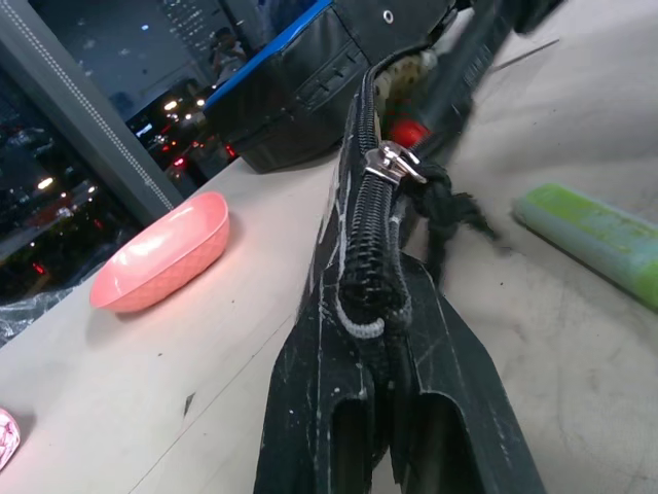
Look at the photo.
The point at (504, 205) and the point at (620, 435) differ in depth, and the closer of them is the point at (620, 435).
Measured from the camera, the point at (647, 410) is 12.1 cm away.
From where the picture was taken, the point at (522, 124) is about 29.2 cm away.
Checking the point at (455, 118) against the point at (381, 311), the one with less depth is the point at (381, 311).
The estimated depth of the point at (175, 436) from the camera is 22.3 cm.
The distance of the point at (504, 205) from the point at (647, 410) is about 13.1 cm.
